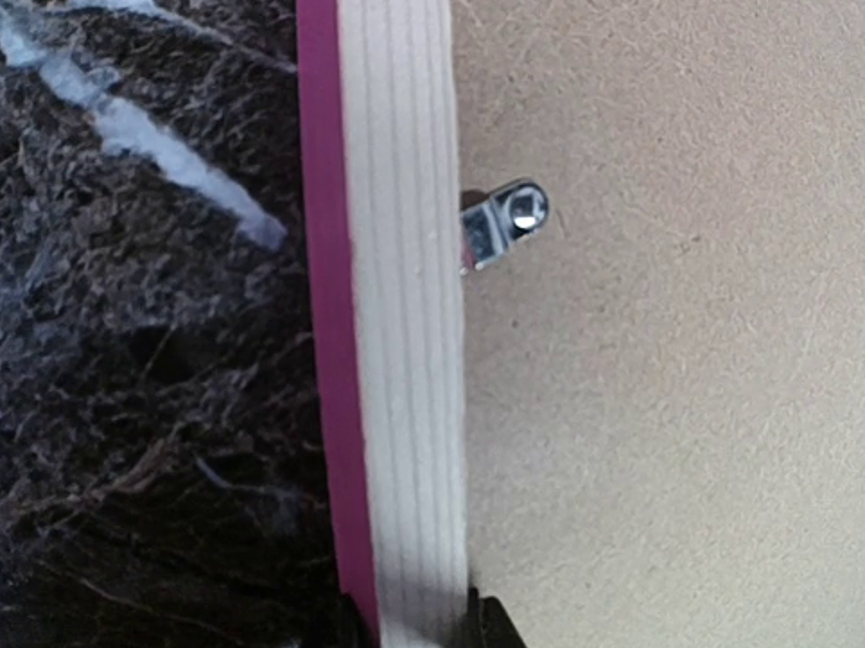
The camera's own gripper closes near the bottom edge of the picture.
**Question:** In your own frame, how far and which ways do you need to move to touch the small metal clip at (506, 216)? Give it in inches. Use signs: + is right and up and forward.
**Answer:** (0.5, 2.5, 0.8)

